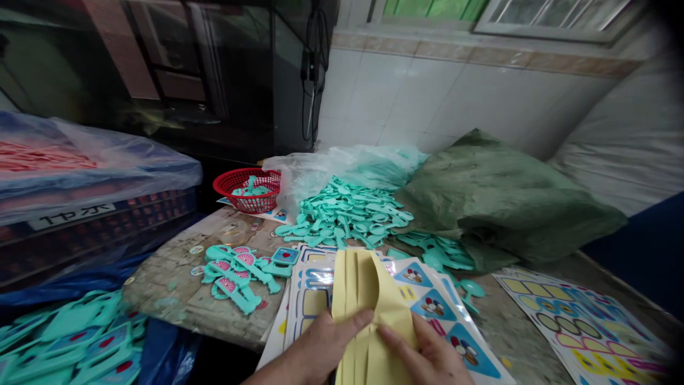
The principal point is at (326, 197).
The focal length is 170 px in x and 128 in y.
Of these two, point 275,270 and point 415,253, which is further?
point 415,253

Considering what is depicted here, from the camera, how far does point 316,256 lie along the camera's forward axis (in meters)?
0.38

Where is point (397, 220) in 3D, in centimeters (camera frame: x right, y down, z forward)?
(21.5, 9.5, 51.1)

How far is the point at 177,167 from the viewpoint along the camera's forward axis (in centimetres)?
53.1

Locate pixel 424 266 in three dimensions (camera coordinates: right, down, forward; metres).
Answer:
(0.204, 0.192, 0.349)

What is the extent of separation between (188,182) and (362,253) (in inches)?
23.88

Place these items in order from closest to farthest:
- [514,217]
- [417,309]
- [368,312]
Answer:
[368,312] → [417,309] → [514,217]

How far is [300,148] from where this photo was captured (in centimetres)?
102.6

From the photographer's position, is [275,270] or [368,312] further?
[275,270]

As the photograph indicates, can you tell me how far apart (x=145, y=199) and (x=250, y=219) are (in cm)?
36.4

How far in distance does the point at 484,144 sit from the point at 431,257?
0.85 meters

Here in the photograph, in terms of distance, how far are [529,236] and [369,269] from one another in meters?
0.51

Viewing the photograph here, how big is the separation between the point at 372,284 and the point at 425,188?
1.475 feet

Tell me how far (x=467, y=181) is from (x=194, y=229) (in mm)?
803

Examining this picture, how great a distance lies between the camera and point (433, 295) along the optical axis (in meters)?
0.30

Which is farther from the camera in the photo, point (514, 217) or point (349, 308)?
point (514, 217)

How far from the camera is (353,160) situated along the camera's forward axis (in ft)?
1.78

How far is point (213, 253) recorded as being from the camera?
0.35m

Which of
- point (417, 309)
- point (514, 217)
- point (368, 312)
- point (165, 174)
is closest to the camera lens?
point (368, 312)

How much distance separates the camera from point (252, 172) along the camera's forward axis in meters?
0.54

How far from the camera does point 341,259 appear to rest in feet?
0.89

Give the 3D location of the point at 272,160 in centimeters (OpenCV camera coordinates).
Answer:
(-15.2, -13.5, 47.3)

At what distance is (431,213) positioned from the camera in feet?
1.54
